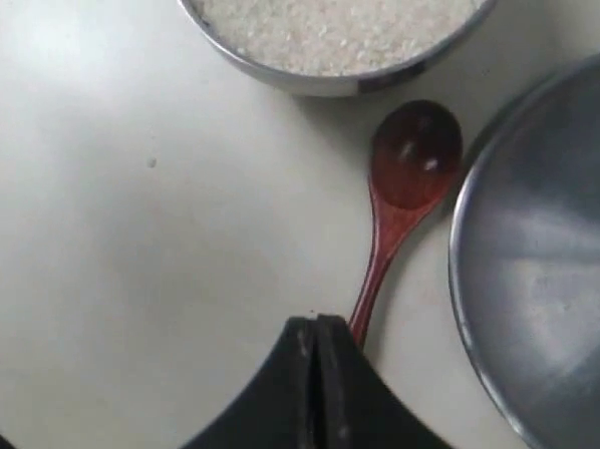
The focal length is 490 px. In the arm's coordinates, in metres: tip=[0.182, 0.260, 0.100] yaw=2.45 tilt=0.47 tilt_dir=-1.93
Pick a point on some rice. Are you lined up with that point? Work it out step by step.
Rice: at (306, 37)
Spot straight below the gripper: (350, 310)
Gap right in the image: about -0.015 m
Gap up in the image: about 0.107 m
Image right, in the arm's axes = (cos(yaw), sin(yaw)) = (cos(2.45), sin(2.45)) = (-0.770, 0.638)
Image up, in the arm's axes = (-sin(yaw), cos(yaw)) = (-0.638, -0.770)
Move = gap right * image right + gap up * image up = -0.015 * (-0.770, 0.638) + 0.107 * (-0.638, -0.770) = (-0.057, -0.092) m
New position = tip + move = (0.182, 0.260) + (-0.057, -0.092) = (0.125, 0.168) m
Distance to move = sqrt((-0.057)^2 + (-0.092)^2) = 0.108 m
Lined up (within 0.02 m)? 0.108 >= 0.02, so no
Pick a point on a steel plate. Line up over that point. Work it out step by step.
Steel plate: at (547, 238)
Spot straight below the gripper: (350, 310)
Gap right in the image: about 0.086 m
Gap up in the image: about 0.035 m
Image right, in the arm's axes = (cos(yaw), sin(yaw)) = (cos(2.45), sin(2.45)) = (-0.770, 0.638)
Image up, in the arm's axes = (-sin(yaw), cos(yaw)) = (-0.638, -0.770)
Move = gap right * image right + gap up * image up = 0.086 * (-0.770, 0.638) + 0.035 * (-0.638, -0.770) = (-0.089, 0.028) m
New position = tip + move = (0.182, 0.260) + (-0.089, 0.028) = (0.093, 0.288) m
Distance to move = sqrt((-0.089)^2 + 0.028^2) = 0.093 m
Lined up to begin with (within 0.02 m)? 0.093 >= 0.02, so no
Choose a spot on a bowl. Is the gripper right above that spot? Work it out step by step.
Bowl: at (346, 85)
Spot straight below the gripper: (350, 310)
Gap right in the image: about 0.001 m
Gap up in the image: about 0.087 m
Image right, in the arm's axes = (cos(yaw), sin(yaw)) = (cos(2.45), sin(2.45)) = (-0.770, 0.638)
Image up, in the arm's axes = (-sin(yaw), cos(yaw)) = (-0.638, -0.770)
Move = gap right * image right + gap up * image up = 0.001 * (-0.770, 0.638) + 0.087 * (-0.638, -0.770) = (-0.056, -0.066) m
New position = tip + move = (0.182, 0.260) + (-0.056, -0.066) = (0.126, 0.194) m
Distance to move = sqrt((-0.056)^2 + (-0.066)^2) = 0.087 m
Lined up (within 0.02 m)? 0.087 >= 0.02, so no
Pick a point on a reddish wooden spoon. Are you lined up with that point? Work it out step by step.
Reddish wooden spoon: at (417, 144)
Spot straight below the gripper: (350, 310)
Gap right in the image: about 0.029 m
Gap up in the image: about 0.076 m
Image right, in the arm's axes = (cos(yaw), sin(yaw)) = (cos(2.45), sin(2.45)) = (-0.770, 0.638)
Image up, in the arm's axes = (-sin(yaw), cos(yaw)) = (-0.638, -0.770)
Move = gap right * image right + gap up * image up = 0.029 * (-0.770, 0.638) + 0.076 * (-0.638, -0.770) = (-0.071, -0.040) m
New position = tip + move = (0.182, 0.260) + (-0.071, -0.040) = (0.111, 0.220) m
Distance to move = sqrt((-0.071)^2 + (-0.040)^2) = 0.081 m
Lined up (within 0.02 m)? 0.081 >= 0.02, so no
